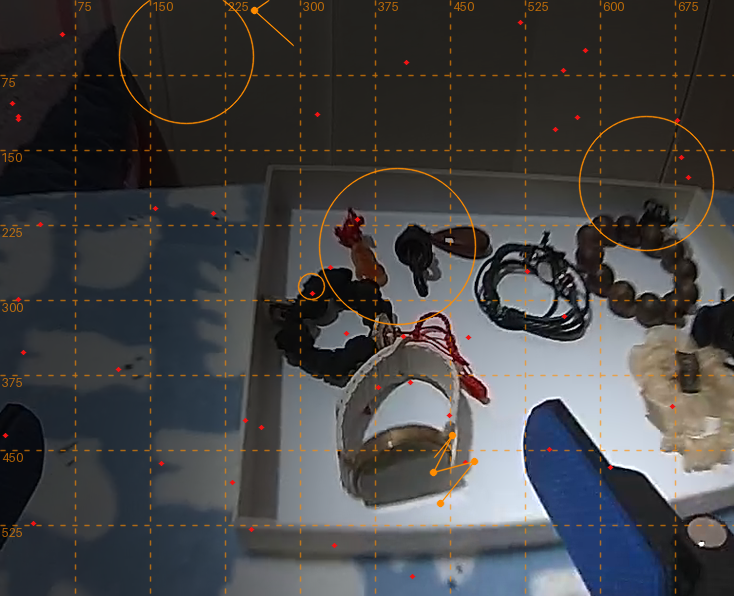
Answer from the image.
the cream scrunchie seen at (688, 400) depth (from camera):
285 mm
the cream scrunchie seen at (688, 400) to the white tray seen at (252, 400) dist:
230 mm
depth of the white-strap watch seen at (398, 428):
230 mm
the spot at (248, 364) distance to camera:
252 mm
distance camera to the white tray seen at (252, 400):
248 mm
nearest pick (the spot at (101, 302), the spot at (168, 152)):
the spot at (101, 302)
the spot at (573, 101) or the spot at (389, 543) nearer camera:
the spot at (389, 543)
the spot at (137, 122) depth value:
1037 mm
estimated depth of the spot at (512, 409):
292 mm
